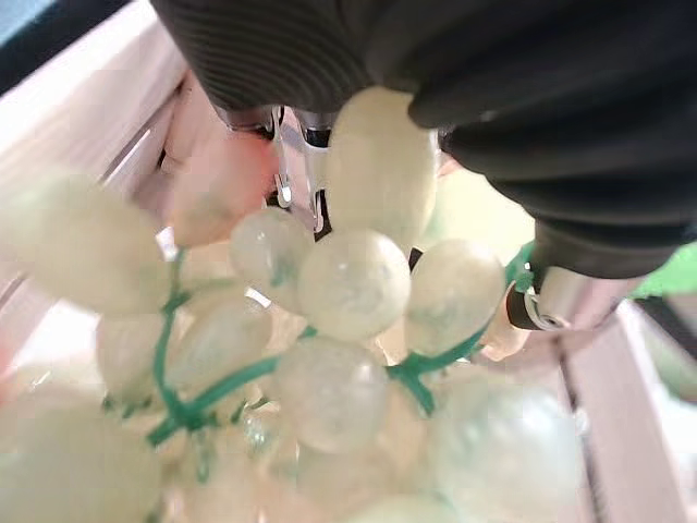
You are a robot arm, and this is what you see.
Measured from the camera, the surface at [45, 75] is 3.6 inches away.
The range from the camera to the surface at [212, 71] is 2.5 inches.
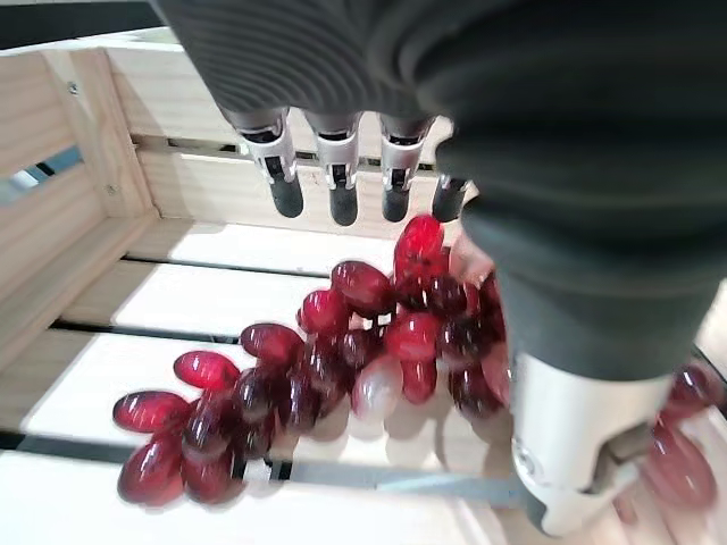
Measured from the camera, the surface at [149, 69] is 11.4 inches away.
The range from the camera to the surface at [390, 70] is 2.4 inches.
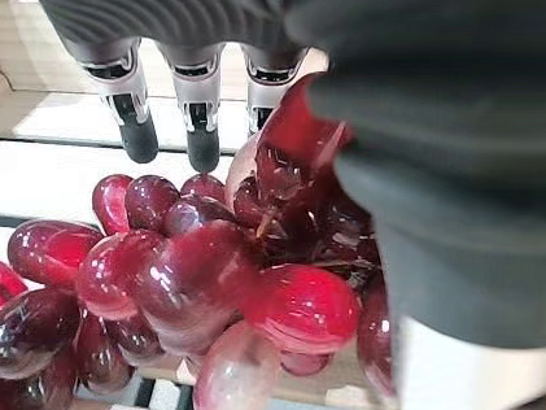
Measured from the camera, the surface at [413, 168] is 2.3 inches away.
The range from the camera to the surface at [212, 20] is 3.2 inches.
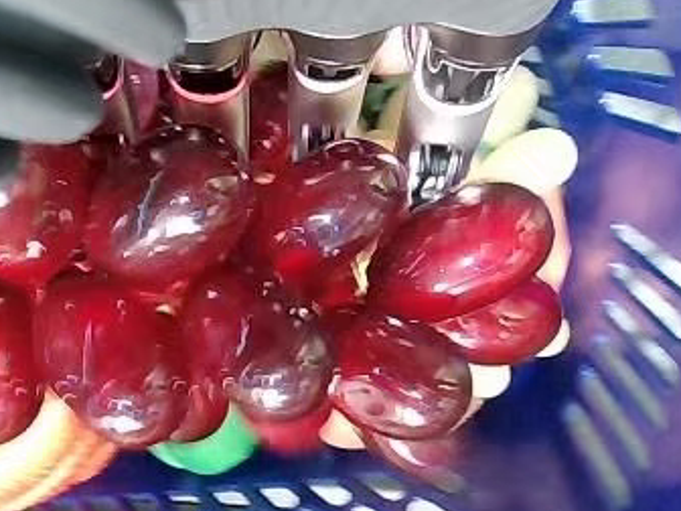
Measured from the camera, the surface at [633, 327] is 10.4 inches away.
The range from the camera to the surface at [532, 256] is 5.1 inches.
